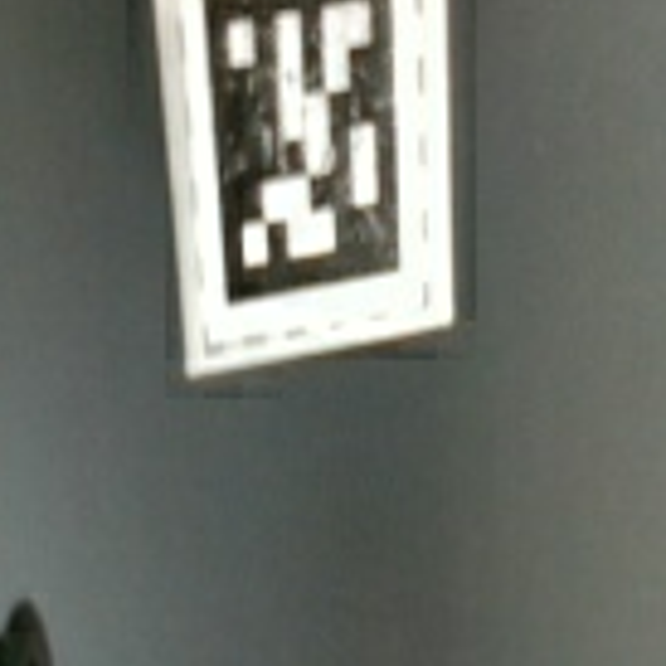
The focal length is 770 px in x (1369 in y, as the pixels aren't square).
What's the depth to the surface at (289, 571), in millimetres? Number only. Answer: 127
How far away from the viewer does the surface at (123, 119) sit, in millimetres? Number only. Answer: 110
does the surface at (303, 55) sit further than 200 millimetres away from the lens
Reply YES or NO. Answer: NO
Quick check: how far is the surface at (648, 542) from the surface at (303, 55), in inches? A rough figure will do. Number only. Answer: 3
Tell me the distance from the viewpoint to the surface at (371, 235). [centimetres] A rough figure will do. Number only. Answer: 9
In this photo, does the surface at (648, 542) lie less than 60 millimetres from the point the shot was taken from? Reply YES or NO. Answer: NO
